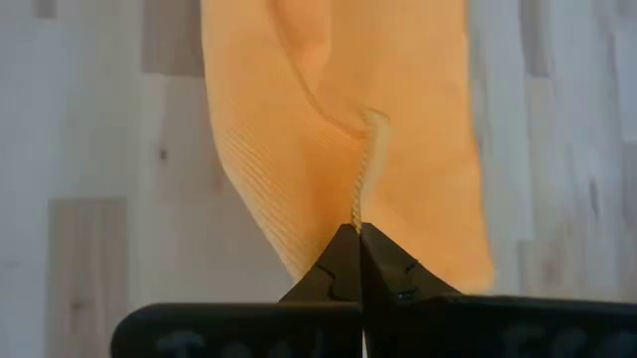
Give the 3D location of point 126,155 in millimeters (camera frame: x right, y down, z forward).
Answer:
(-111, -15, 185)

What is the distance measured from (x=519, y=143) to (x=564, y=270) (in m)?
0.124

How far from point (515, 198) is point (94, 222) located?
31.0 cm

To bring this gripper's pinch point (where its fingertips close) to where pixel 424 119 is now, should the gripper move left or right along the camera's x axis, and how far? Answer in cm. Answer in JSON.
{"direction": "right", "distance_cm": 6.8}

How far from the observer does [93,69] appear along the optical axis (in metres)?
0.182

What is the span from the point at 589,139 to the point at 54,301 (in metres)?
0.441

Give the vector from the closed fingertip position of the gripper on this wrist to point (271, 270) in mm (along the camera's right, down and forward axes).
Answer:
(-42, 39, 98)

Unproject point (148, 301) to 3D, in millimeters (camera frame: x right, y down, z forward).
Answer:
(-98, 70, 184)

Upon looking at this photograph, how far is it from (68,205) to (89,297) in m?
0.052

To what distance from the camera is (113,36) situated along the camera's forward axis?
0.613ft

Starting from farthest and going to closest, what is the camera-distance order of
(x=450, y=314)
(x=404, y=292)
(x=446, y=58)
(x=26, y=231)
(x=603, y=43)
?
(x=603, y=43)
(x=446, y=58)
(x=26, y=231)
(x=404, y=292)
(x=450, y=314)

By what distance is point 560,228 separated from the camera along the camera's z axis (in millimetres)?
291

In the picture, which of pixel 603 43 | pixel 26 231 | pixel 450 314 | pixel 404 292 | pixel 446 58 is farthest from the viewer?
pixel 603 43

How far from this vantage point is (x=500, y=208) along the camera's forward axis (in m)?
0.269

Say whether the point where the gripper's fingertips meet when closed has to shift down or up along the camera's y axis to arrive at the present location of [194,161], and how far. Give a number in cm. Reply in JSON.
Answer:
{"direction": "up", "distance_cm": 3.0}

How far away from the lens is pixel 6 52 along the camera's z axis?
17.0 cm

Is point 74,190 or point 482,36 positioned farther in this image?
point 482,36

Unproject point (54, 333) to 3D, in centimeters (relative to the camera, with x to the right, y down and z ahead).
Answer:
(-14.0, 8.1, 16.8)

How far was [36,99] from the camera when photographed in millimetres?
173

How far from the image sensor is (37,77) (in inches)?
6.83

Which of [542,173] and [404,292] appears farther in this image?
[542,173]

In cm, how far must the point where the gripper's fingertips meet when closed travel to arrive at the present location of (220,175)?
11.9

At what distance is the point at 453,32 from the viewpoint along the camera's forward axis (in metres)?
0.260

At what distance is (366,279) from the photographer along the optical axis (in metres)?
0.082

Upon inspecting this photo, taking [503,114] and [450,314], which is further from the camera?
[503,114]

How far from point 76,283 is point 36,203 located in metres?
0.048

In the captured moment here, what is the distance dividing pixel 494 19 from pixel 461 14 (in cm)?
4.1
